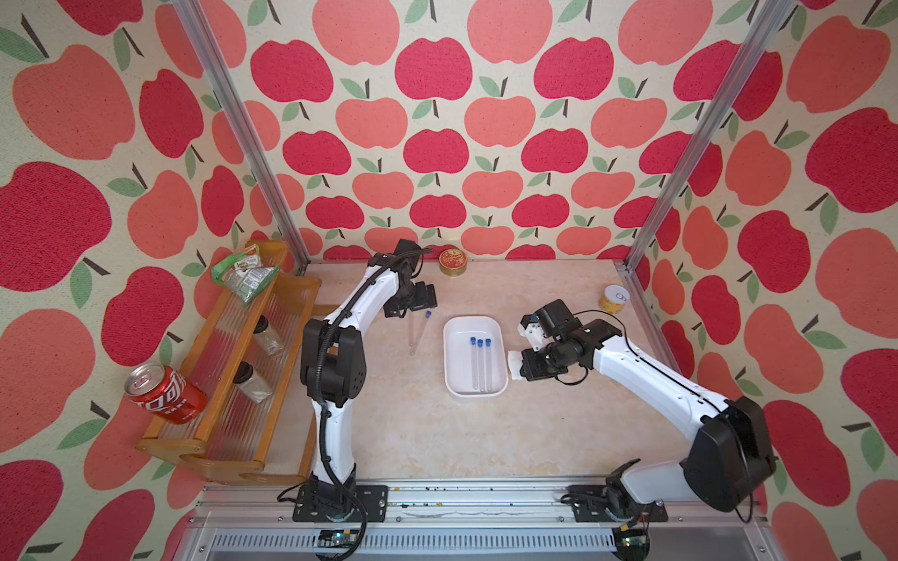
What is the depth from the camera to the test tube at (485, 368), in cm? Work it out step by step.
Real span: about 12.2 cm
Edges: (485, 347), (485, 389)
Span in the image = 389 - 347 = 42 px
Focal length: about 340 px
Distance = focal length * real span / span in the image = 340 * 12.2 / 42 = 98.8 cm
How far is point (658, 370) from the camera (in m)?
0.508
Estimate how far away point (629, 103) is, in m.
0.869
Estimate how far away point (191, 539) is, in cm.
72.8
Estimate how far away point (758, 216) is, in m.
0.754
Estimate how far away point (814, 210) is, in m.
0.633
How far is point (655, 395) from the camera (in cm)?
49.6
